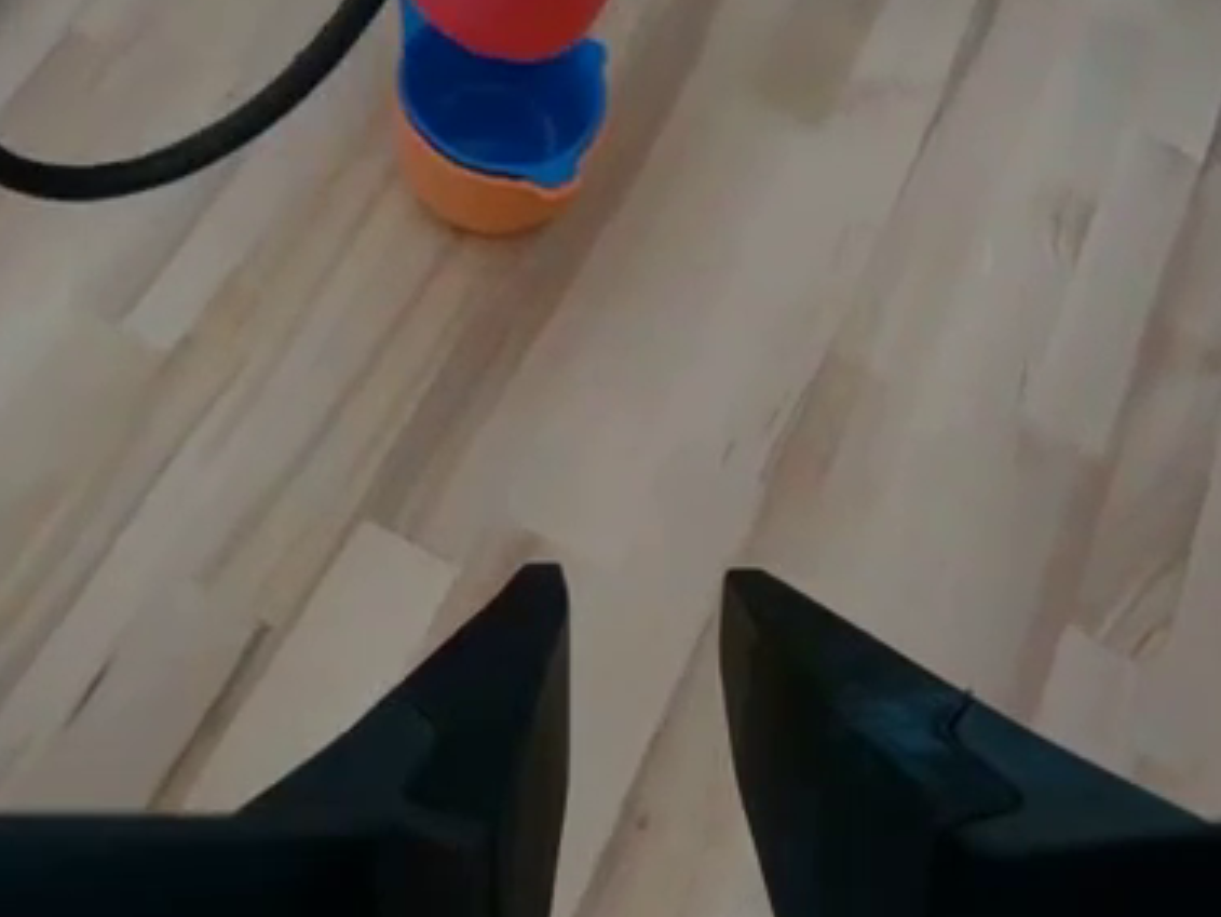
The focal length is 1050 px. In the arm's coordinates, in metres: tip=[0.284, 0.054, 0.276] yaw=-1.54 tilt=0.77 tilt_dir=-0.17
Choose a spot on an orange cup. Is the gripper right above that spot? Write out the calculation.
Orange cup: pixel (490, 205)
Spot straight below the gripper: (443, 814)
Offset right in the picture ≈ 0.004 m
Offset up in the picture ≈ 0.228 m
Picture right, in the arm's axes = (cos(yaw), sin(yaw)) = (cos(-1.54), sin(-1.54)) = (0.031, -1.000)
Picture up, in the arm's axes = (-sin(yaw), cos(yaw)) = (1.000, 0.031)
Move = offset right × picture right + offset up × picture up = 0.004 × (0.031, -1.000) + 0.228 × (1.000, 0.031) = (0.228, 0.003) m
New position = tip + move = (0.284, 0.054) + (0.228, 0.003) = (0.512, 0.057) m
Distance to move = √(0.228² + 0.003²) = 0.228 m
Lined up (within 0.02 m)? 0.228 ≥ 0.02, so no
